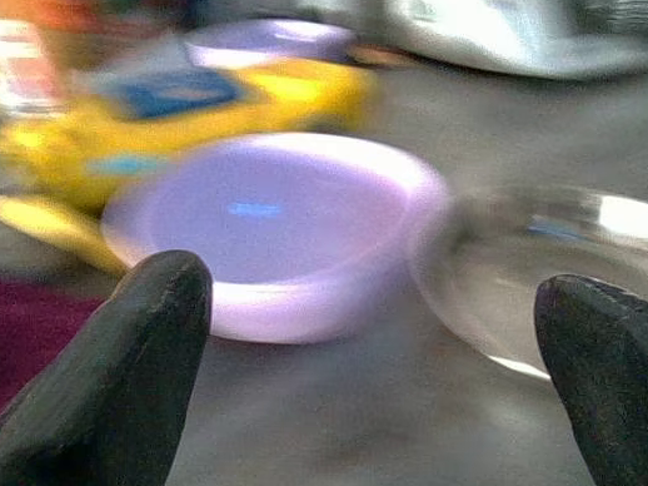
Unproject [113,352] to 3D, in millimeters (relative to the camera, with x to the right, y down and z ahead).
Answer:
(-27, 14, 66)

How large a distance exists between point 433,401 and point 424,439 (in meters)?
0.02

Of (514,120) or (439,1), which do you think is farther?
(439,1)

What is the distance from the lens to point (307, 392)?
0.711ft

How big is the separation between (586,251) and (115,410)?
261 millimetres

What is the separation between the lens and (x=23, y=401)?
61 mm

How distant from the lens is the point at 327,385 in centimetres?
21.9

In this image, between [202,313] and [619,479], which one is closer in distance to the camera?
[619,479]

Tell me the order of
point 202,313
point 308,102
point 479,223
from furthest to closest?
point 308,102 > point 479,223 > point 202,313

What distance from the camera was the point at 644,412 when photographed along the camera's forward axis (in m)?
0.07

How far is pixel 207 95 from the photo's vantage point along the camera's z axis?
0.37 metres

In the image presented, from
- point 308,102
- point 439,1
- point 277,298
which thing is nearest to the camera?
point 277,298

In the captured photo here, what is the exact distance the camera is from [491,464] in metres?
0.18

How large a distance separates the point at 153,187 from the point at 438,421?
0.17 meters

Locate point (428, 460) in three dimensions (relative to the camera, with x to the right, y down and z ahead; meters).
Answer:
(0.039, 0.082, 0.187)

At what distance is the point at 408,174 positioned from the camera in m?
0.26

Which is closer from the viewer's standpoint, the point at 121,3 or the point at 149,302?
the point at 149,302

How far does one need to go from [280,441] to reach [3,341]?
12.3cm

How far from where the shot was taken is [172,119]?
0.34 metres

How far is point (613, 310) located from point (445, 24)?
1.772 feet

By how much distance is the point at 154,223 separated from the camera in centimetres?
23.6

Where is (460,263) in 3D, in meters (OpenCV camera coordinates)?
(0.068, 0.010, 0.252)

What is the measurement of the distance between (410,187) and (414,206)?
0.055ft
